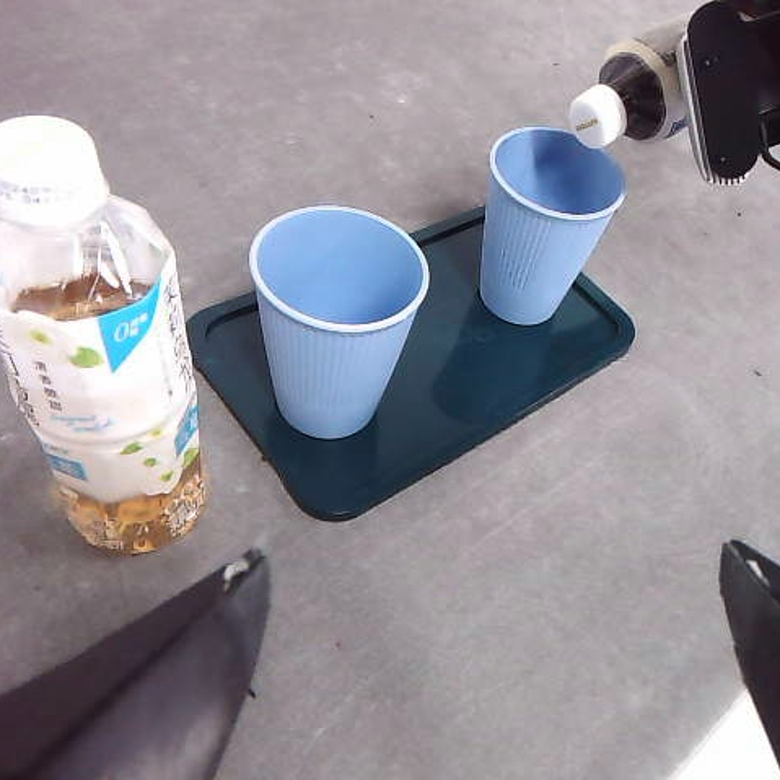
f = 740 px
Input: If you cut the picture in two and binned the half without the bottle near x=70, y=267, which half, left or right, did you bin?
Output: Right
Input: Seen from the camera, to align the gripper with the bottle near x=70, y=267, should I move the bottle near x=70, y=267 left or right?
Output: Right
